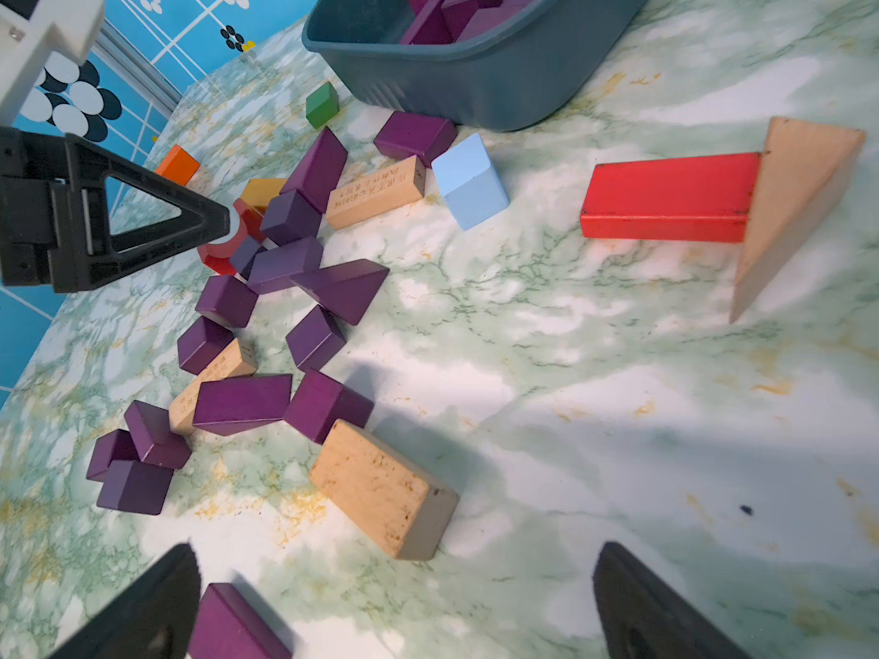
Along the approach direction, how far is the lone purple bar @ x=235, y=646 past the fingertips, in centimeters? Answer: 4.4 cm
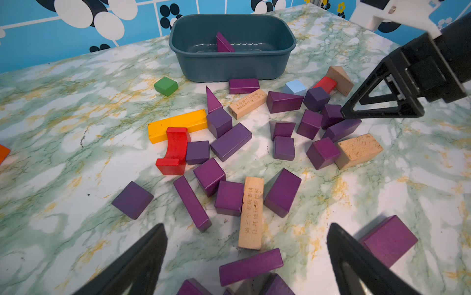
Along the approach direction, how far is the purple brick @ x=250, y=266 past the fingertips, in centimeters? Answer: 2.5 cm
